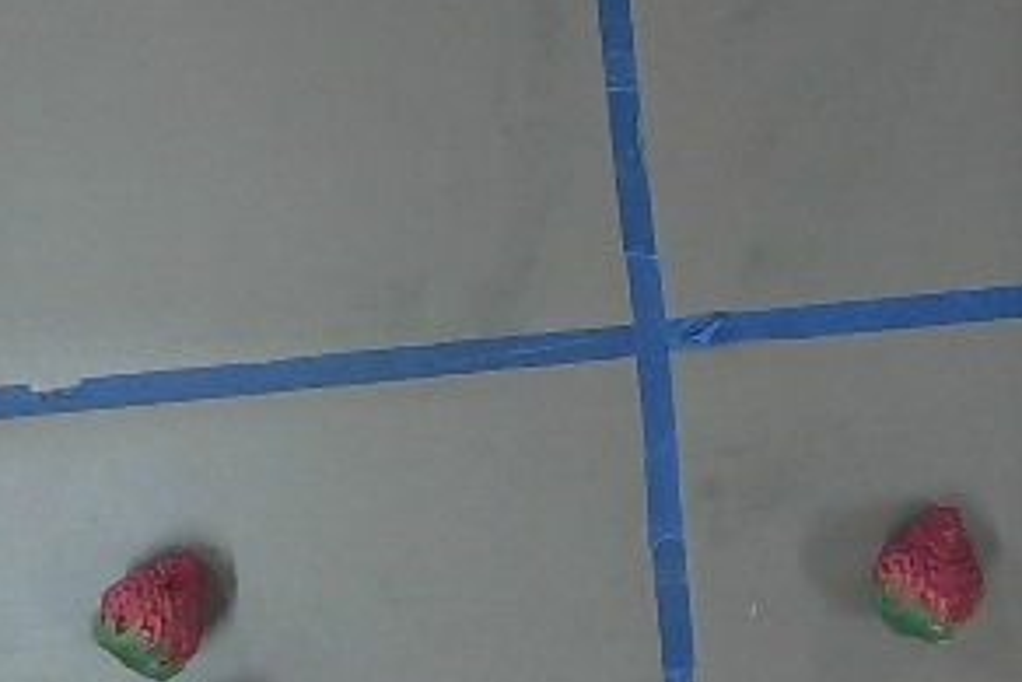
How much jaw opening does the strawberry at x=929, y=578 require? A rough figure will do.
About 31 millimeters.

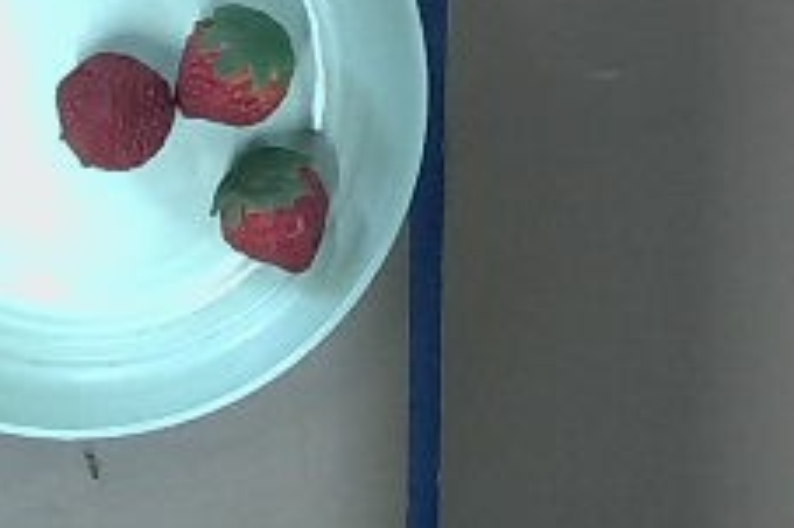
How much jaw opening does the neighbour strawberry at x=117, y=110 require? A rough figure will do.
About 31 millimeters.

